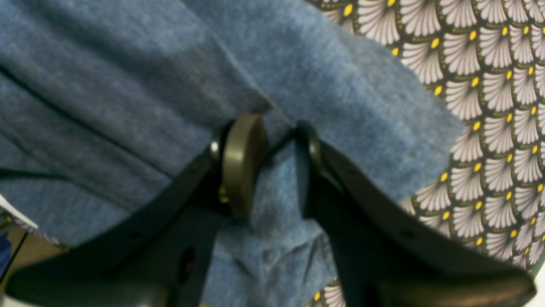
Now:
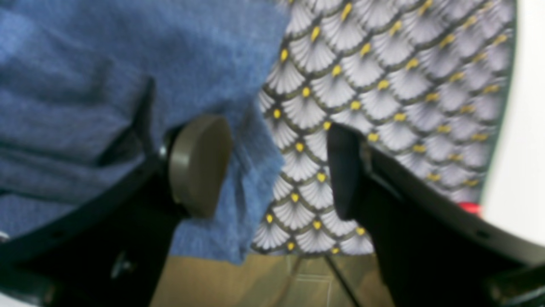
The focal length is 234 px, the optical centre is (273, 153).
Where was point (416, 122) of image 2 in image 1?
[488, 250]
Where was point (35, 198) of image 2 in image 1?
[102, 197]
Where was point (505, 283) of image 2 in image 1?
on the gripper
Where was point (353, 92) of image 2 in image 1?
[447, 202]
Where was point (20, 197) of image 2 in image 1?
[86, 190]
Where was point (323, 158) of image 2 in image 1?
hidden
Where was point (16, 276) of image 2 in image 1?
on the gripper
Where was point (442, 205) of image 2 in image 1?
on the gripper
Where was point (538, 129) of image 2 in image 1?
out of view
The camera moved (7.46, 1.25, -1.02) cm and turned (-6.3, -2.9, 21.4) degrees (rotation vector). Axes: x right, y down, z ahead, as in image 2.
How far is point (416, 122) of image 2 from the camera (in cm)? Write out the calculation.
Same point in image 1: (488, 250)
Lens distortion: small
Without the rotation = (488, 250) rotated by (6.3, 2.9, -21.4) degrees = (523, 137)
Disparity in x = 523 − 416 = 107 px
Pixels from centre = 523 − 273 = 250 px
Depth = (focal length × move right − pixels from centre × move ahead) / disparity = (234 × 7.46 − 250 × (-1.02)) / 107 = (1745.64 − (-255)) / 107 = 2000.64 / 107 = 18.7 cm
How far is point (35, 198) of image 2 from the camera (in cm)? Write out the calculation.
Same point in image 1: (102, 197)
Lens distortion: small
Without the rotation = (102, 197) rotated by (6.3, 2.9, -21.4) degrees = (145, 224)
Disparity in x = 145 − 35 = 110 px
Pixels from centre = 145 − 273 = -128 px
Depth = (focal length × move right − pixels from centre × move ahead) / disparity = (234 × 7.46 − (-128) × (-1.02)) / 110 = (1745.64 − 130.56) / 110 = 1615.08 / 110 = 14.7 cm
